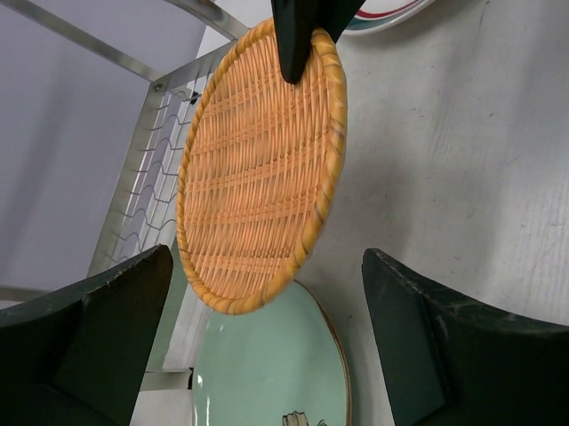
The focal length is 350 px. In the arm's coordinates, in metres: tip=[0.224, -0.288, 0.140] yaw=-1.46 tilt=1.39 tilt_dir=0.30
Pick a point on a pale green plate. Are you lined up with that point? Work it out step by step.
Pale green plate: pixel (268, 364)
Going straight down, the gripper lands at: (285, 261)
Gap right in the image ≈ -0.141 m
Gap up in the image ≈ -0.040 m
Image right, in the arm's axes = (cos(yaw), sin(yaw)) = (cos(-1.46), sin(-1.46)) = (0.111, -0.994)
Image up, in the arm's axes = (-sin(yaw), cos(yaw)) = (0.994, 0.111)
Move = gap right × image right + gap up × image up = -0.141 × (0.111, -0.994) + (-0.040) × (0.994, 0.111) = (-0.055, 0.136) m
Target = tip + move = (0.224, -0.288) + (-0.055, 0.136) = (0.169, -0.152) m
Length of the move = √((-0.055)² + 0.136²) = 0.147 m
Lined up (within 0.02 m)? 0.147 ≥ 0.02, so no
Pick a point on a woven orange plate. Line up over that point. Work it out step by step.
Woven orange plate: pixel (259, 177)
Going straight down, the gripper lands at: (285, 261)
Gap right in the image ≈ -0.030 m
Gap up in the image ≈ 0.059 m
Image right, in the arm's axes = (cos(yaw), sin(yaw)) = (cos(-1.46), sin(-1.46)) = (0.111, -0.994)
Image up, in the arm's axes = (-sin(yaw), cos(yaw)) = (0.994, 0.111)
Move = gap right × image right + gap up × image up = -0.030 × (0.111, -0.994) + 0.059 × (0.994, 0.111) = (0.055, 0.036) m
Target = tip + move = (0.224, -0.288) + (0.055, 0.036) = (0.279, -0.252) m
Length of the move = √(0.055² + 0.036²) = 0.066 m
Lined up already (within 0.02 m)? 0.066 ≥ 0.02, so no
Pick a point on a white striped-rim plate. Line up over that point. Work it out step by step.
White striped-rim plate: pixel (392, 17)
Going straight down, the gripper lands at: (285, 261)
Gap right in the image ≈ 0.033 m
Gap up in the image ≈ 0.221 m
Image right, in the arm's axes = (cos(yaw), sin(yaw)) = (cos(-1.46), sin(-1.46)) = (0.111, -0.994)
Image up, in the arm's axes = (-sin(yaw), cos(yaw)) = (0.994, 0.111)
Move = gap right × image right + gap up × image up = 0.033 × (0.111, -0.994) + 0.221 × (0.994, 0.111) = (0.223, -0.008) m
Target = tip + move = (0.224, -0.288) + (0.223, -0.008) = (0.447, -0.296) m
Length of the move = √(0.223² + (-0.008)²) = 0.223 m
Lined up already (within 0.02 m)? 0.223 ≥ 0.02, so no
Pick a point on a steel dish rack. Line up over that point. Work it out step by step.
Steel dish rack: pixel (152, 177)
Going straight down, the gripper lands at: (285, 261)
Gap right in the image ≈ -0.363 m
Gap up in the image ≈ 0.228 m
Image right, in the arm's axes = (cos(yaw), sin(yaw)) = (cos(-1.46), sin(-1.46)) = (0.111, -0.994)
Image up, in the arm's axes = (-sin(yaw), cos(yaw)) = (0.994, 0.111)
Move = gap right × image right + gap up × image up = -0.363 × (0.111, -0.994) + 0.228 × (0.994, 0.111) = (0.186, 0.386) m
Target = tip + move = (0.224, -0.288) + (0.186, 0.386) = (0.410, 0.098) m
Length of the move = √(0.186² + 0.386²) = 0.428 m
Lined up already (within 0.02 m)? 0.428 ≥ 0.02, so no
